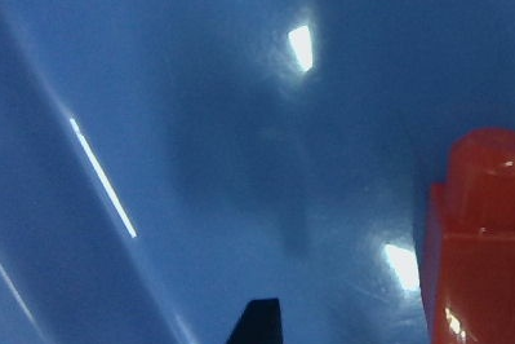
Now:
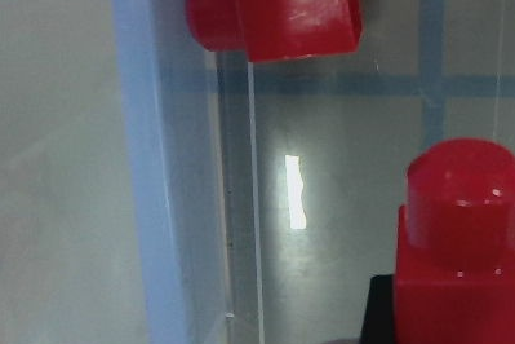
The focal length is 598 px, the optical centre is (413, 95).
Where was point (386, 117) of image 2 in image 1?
out of view
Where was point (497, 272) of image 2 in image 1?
moved
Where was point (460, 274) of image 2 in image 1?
moved
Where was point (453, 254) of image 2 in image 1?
moved
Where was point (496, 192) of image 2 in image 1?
moved
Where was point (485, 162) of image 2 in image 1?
moved
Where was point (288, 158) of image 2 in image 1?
out of view
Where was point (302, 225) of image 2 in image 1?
out of view
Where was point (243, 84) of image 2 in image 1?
out of view
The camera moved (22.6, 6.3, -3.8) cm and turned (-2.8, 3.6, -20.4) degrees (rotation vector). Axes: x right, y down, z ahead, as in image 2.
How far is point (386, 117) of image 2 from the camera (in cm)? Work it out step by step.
Same point in image 1: out of view, so can't triangulate
Depth ≈ 24.7 cm
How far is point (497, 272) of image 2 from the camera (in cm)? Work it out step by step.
Same point in image 1: it moved, so can't triangulate
Depth ≈ 12.0 cm
